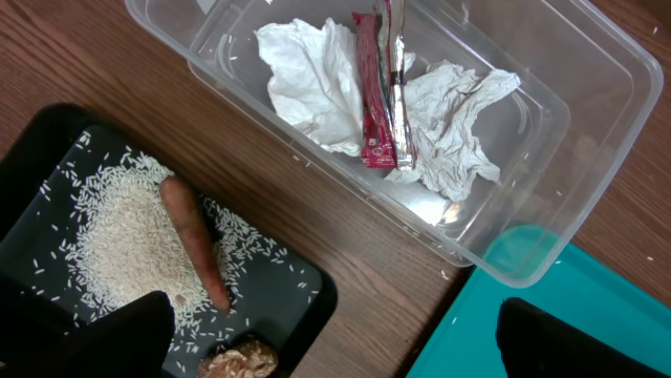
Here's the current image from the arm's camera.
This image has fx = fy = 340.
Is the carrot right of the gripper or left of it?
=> left
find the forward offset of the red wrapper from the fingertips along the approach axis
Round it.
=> 0.19 m
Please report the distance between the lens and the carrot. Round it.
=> 0.28 m
